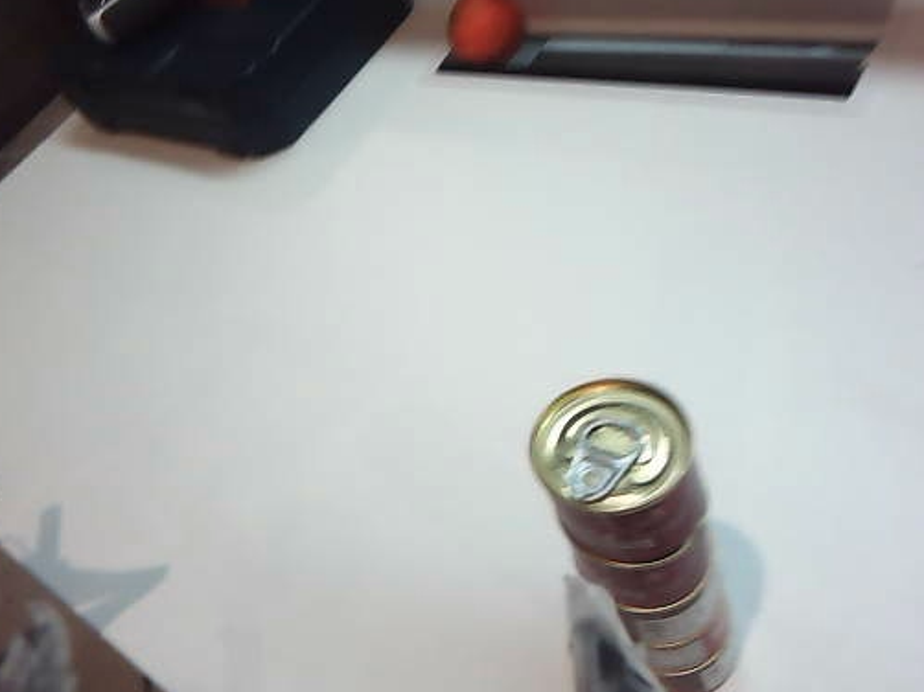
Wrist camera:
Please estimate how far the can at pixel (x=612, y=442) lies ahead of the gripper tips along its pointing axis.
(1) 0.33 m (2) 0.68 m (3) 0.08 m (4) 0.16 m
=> (4)
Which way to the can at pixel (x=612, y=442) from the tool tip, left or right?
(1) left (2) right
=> (2)
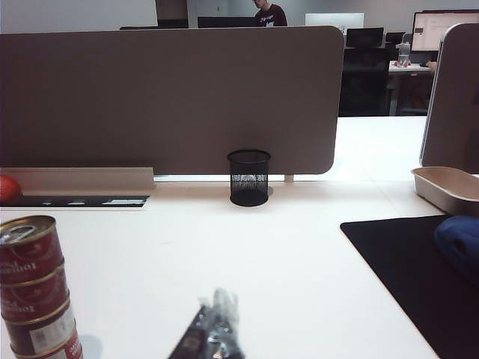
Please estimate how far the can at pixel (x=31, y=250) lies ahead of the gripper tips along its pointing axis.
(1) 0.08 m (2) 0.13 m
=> (2)
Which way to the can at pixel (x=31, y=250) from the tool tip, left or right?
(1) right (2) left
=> (2)
